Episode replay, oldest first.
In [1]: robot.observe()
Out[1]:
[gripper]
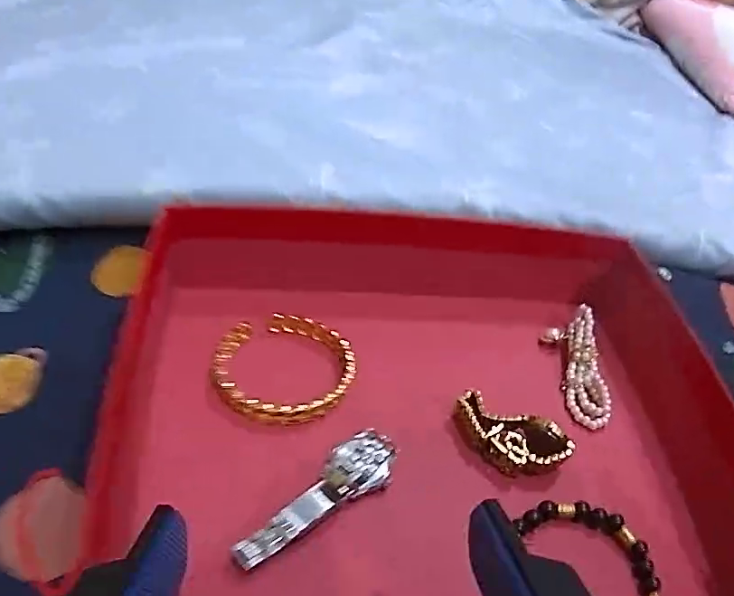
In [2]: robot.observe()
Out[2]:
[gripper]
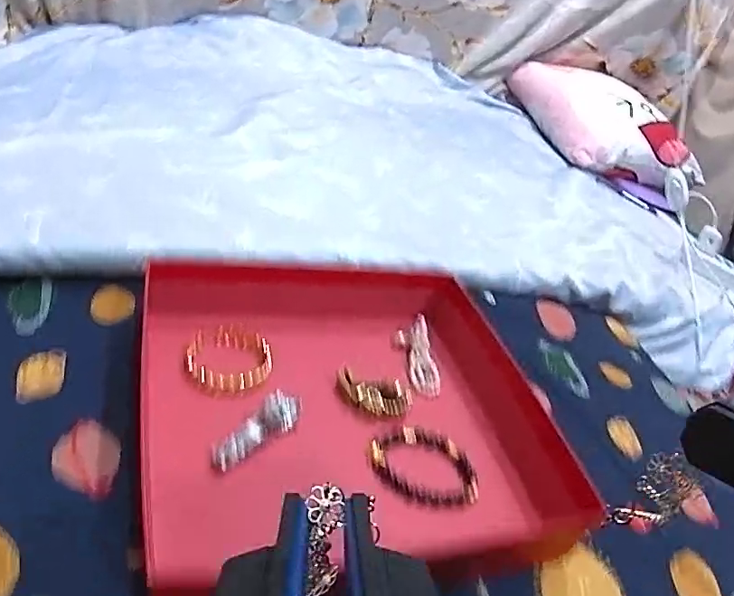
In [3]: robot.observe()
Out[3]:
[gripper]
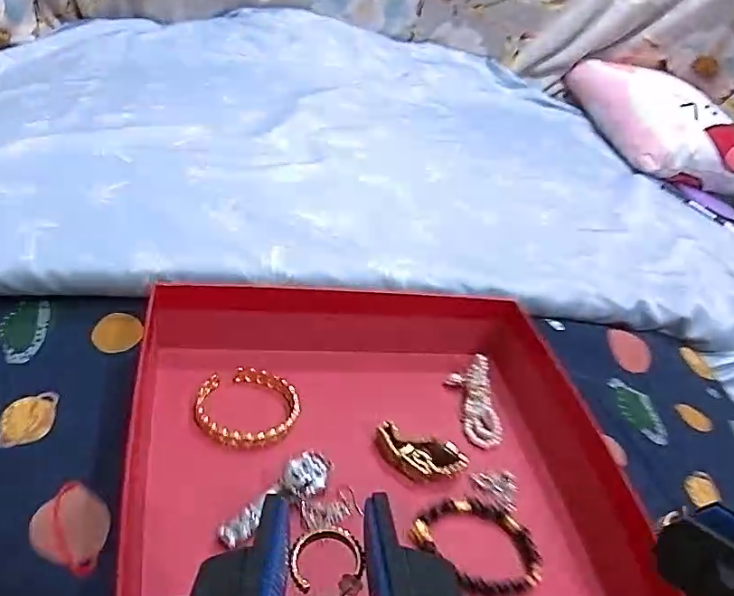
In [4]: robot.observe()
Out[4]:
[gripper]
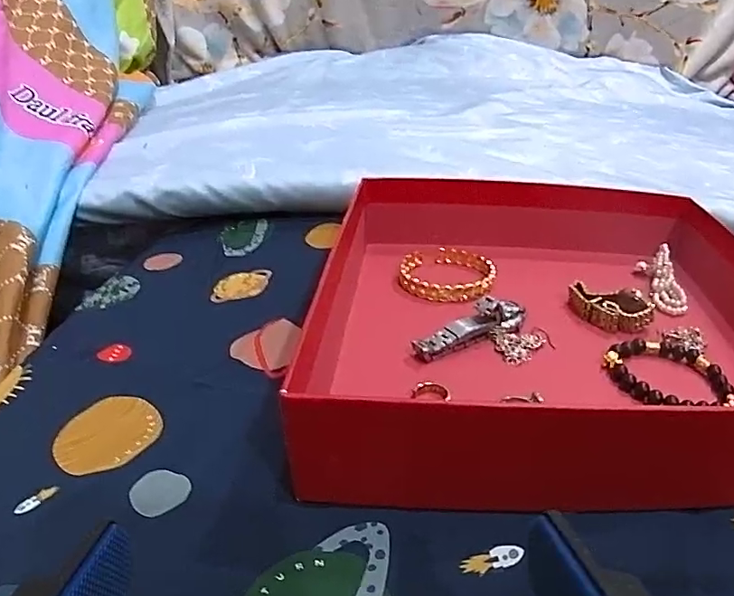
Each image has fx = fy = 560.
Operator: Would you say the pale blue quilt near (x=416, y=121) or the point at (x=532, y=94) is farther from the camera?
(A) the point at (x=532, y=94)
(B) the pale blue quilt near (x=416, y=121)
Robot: (A) the point at (x=532, y=94)
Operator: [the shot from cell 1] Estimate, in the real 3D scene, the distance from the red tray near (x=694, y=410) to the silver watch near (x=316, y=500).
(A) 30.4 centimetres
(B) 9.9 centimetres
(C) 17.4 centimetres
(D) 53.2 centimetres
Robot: (C) 17.4 centimetres
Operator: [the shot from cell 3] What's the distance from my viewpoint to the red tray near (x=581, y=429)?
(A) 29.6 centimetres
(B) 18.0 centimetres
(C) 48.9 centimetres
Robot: (A) 29.6 centimetres
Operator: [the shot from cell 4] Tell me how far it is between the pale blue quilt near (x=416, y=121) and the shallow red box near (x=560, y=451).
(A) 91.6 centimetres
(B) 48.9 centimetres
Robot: (B) 48.9 centimetres
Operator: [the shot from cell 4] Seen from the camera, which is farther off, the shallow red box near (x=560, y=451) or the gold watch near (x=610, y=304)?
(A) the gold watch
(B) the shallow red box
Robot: (A) the gold watch
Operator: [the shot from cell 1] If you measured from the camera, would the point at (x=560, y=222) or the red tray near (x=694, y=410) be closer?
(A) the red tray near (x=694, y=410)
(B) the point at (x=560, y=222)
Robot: (A) the red tray near (x=694, y=410)
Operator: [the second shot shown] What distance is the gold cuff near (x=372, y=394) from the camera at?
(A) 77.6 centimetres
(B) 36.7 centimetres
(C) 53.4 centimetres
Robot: (B) 36.7 centimetres
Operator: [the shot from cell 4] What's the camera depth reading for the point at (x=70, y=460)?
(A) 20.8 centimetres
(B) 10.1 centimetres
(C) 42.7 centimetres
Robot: (A) 20.8 centimetres
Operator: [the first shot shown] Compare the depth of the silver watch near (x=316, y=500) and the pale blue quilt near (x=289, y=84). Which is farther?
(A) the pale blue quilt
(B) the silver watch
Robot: (A) the pale blue quilt
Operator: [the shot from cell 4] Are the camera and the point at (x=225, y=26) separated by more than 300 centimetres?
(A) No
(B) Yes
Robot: (A) No
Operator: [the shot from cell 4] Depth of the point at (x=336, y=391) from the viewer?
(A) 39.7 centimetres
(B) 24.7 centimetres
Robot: (B) 24.7 centimetres
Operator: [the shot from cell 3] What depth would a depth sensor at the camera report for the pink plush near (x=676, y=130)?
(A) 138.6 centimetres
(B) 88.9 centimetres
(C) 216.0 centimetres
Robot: (B) 88.9 centimetres
